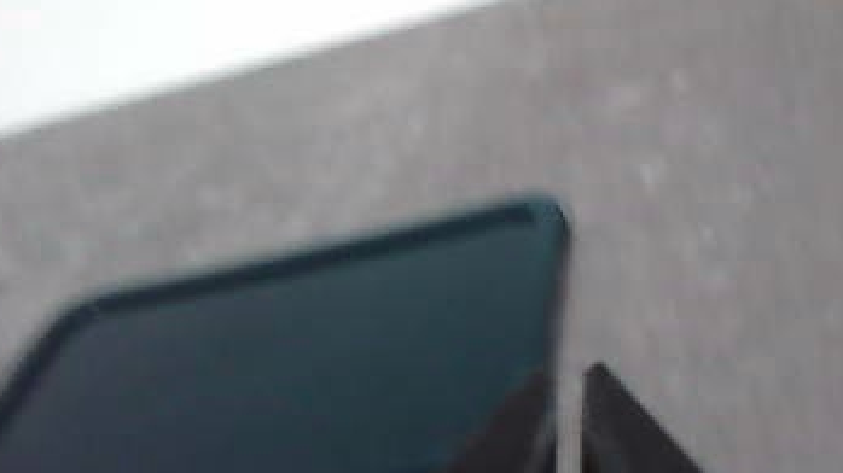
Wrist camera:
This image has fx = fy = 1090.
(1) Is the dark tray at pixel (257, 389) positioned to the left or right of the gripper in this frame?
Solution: left
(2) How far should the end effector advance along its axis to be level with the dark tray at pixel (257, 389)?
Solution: 27.2 cm
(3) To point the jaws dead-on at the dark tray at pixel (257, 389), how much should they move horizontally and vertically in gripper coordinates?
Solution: 12.4 cm left / 18.2 cm down
